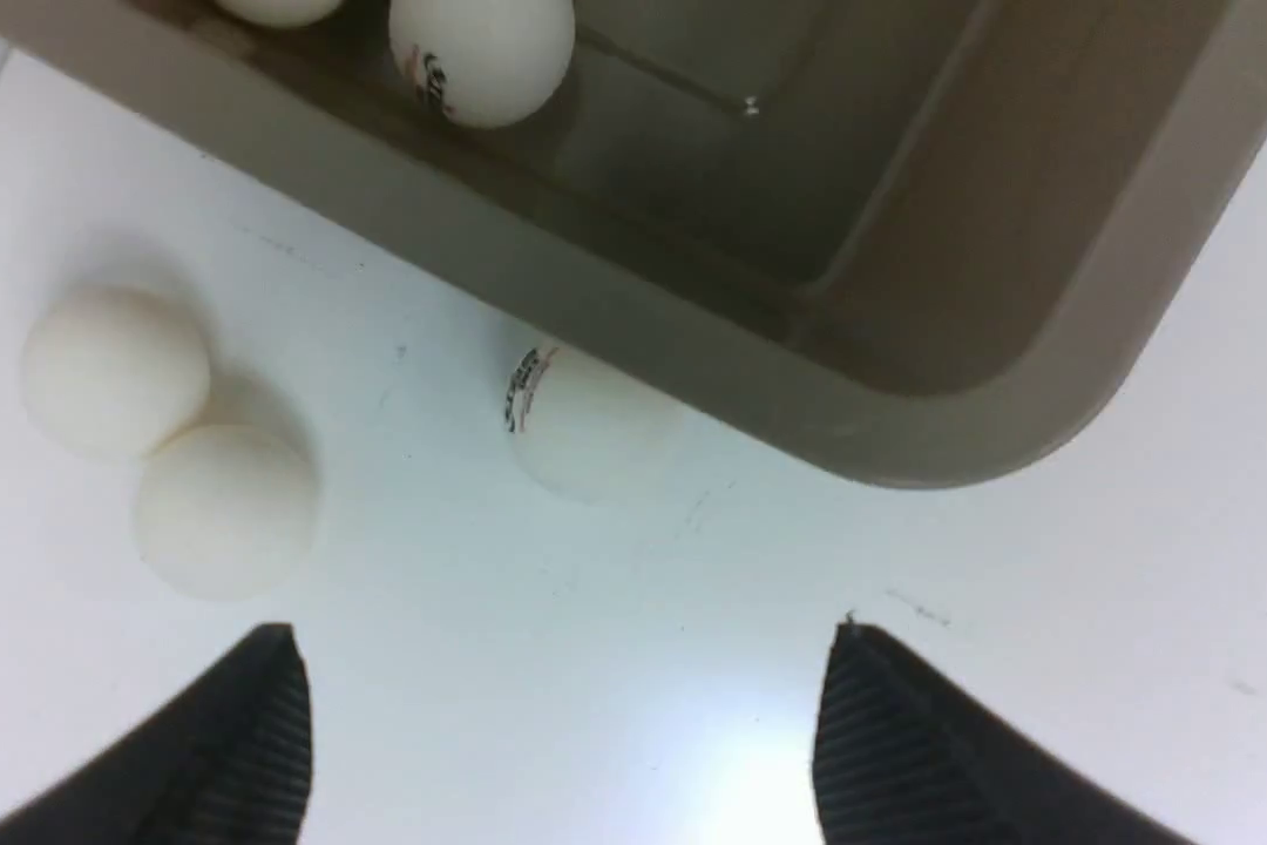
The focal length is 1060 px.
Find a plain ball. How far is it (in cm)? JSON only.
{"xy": [229, 491], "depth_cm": 22.7}
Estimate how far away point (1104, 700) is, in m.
0.238
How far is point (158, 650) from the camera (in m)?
0.274
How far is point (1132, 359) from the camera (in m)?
0.154
